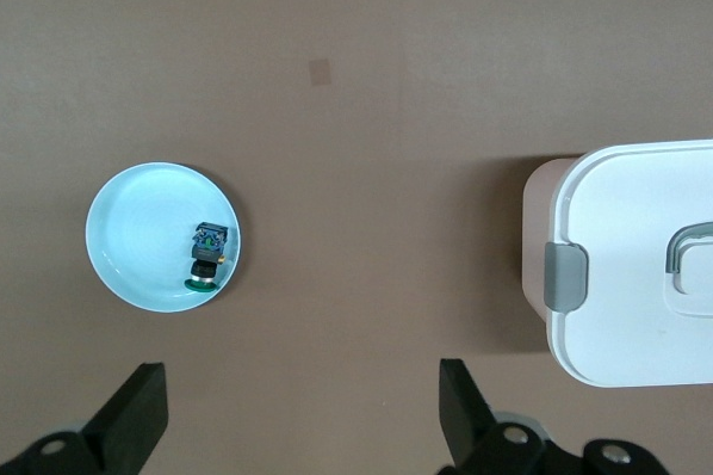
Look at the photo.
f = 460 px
Question: How far across, left or right, is the blue component at (206, 253) from the jaws? Give it in mm.
Answer: left by 141 mm

Question: Along the approach direction, how far is the blue component at (206, 253) past the fingertips? Give it in mm.
Answer: 376 mm

